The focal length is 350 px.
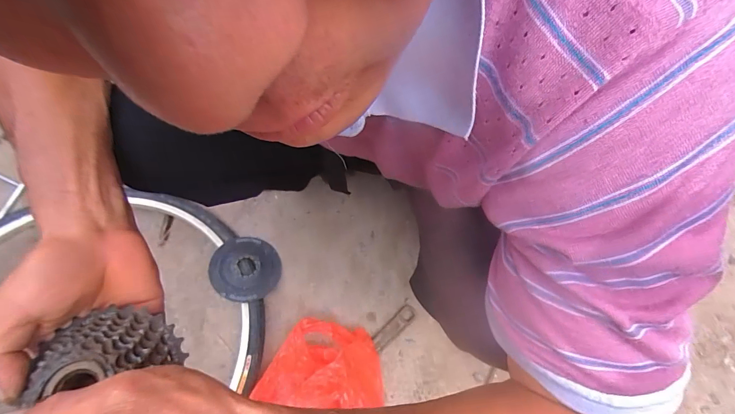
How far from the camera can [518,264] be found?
0.693 ft

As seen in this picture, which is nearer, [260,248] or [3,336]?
[3,336]

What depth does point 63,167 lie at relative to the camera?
0.920 feet

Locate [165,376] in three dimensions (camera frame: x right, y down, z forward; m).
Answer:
(-0.105, 0.088, 0.181)

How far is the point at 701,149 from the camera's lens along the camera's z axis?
0.14 metres

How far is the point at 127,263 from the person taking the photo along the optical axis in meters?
0.28

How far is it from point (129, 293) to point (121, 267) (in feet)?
0.07

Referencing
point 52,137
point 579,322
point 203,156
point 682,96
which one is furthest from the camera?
point 203,156

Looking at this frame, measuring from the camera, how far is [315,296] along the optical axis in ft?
2.27

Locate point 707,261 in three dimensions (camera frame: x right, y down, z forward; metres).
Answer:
(0.159, 0.025, 0.162)

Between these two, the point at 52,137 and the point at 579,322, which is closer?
the point at 579,322

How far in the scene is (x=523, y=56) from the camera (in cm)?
15.7

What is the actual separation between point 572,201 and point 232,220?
0.68 m

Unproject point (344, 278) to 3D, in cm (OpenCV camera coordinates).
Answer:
(-4.6, 14.4, 69.8)

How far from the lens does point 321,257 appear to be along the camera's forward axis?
28.12 inches

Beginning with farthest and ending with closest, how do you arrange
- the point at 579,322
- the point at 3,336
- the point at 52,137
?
the point at 52,137
the point at 3,336
the point at 579,322

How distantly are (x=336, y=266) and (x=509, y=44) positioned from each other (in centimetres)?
59.3

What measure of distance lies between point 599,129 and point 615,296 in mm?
90

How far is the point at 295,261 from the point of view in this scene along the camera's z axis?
711 millimetres

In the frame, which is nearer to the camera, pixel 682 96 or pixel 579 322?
pixel 682 96

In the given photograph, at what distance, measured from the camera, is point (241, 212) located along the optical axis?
73.9 centimetres

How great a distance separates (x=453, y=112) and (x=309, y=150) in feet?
1.80

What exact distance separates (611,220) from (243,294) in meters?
0.63
